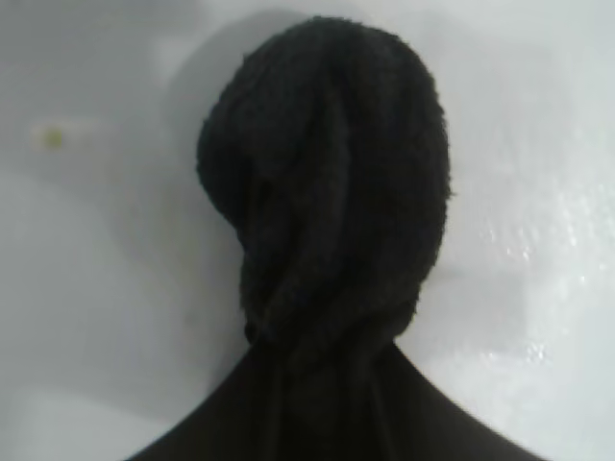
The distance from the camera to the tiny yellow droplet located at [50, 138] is 5.0 in.
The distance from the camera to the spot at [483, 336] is 5.2 in.
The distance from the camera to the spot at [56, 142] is 5.0 in.
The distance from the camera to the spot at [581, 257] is 5.0 in.
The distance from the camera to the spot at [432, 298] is 5.2 in.
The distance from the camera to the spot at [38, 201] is 5.1 in.
